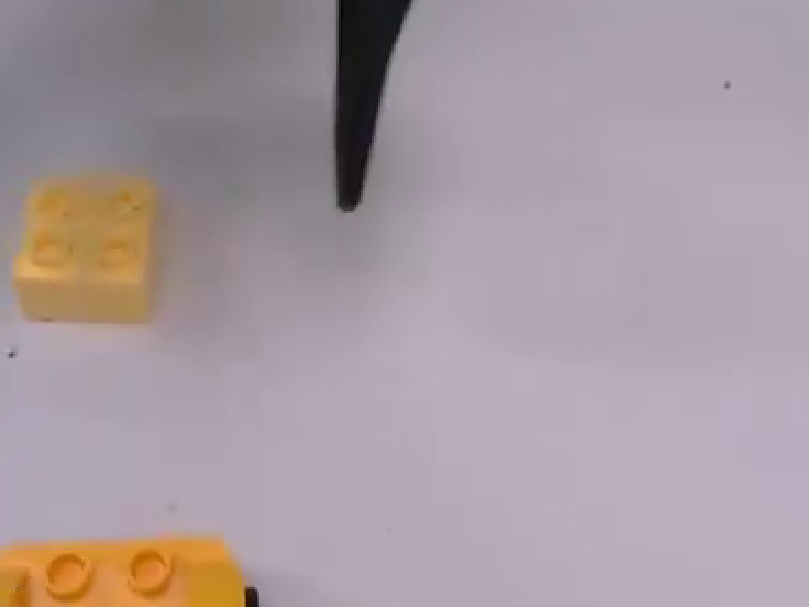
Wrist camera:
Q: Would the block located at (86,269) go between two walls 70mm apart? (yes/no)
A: Yes
